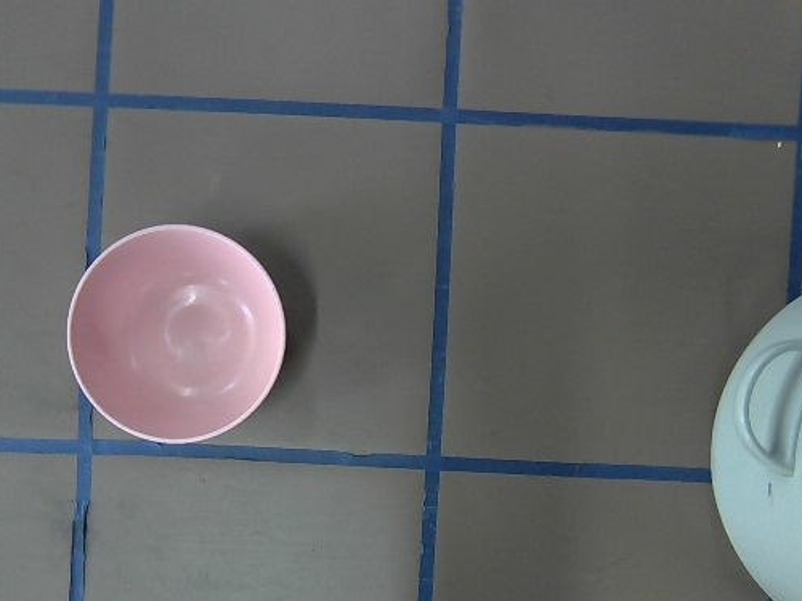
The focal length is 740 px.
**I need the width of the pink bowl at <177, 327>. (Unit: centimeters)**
Roughly 13.3 cm

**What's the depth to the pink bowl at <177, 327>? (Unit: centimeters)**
Roughly 50.6 cm

